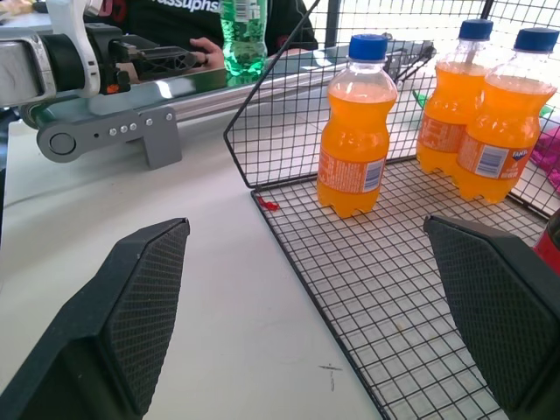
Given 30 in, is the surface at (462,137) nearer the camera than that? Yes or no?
yes
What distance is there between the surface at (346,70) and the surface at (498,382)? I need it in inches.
About 10.4 in apart.
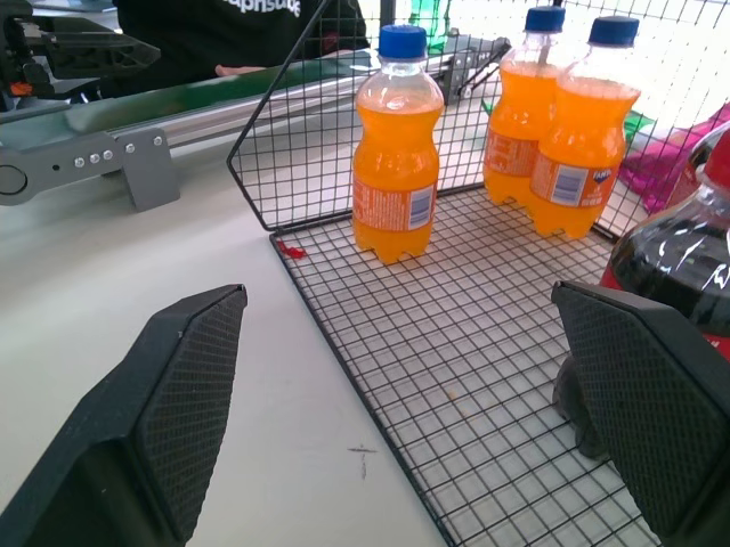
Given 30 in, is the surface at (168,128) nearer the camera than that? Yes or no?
yes
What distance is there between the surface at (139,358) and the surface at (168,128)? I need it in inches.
About 15.3 in apart.
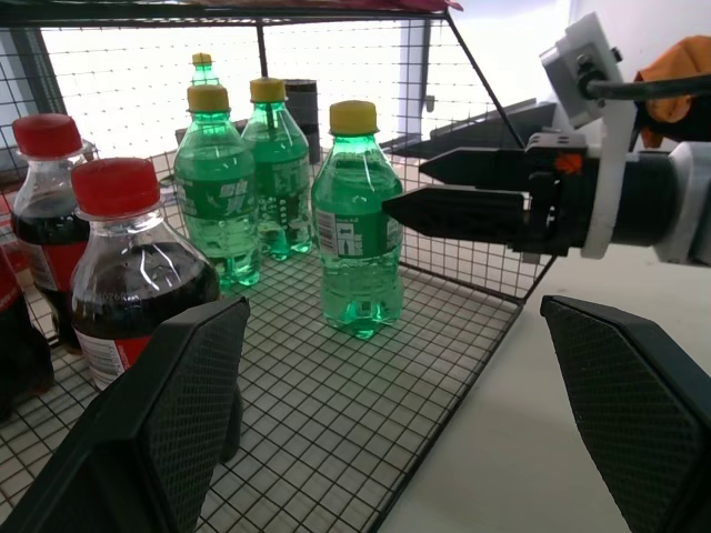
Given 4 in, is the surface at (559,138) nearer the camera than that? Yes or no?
no
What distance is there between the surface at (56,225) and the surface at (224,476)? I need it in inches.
About 6.5 in apart.
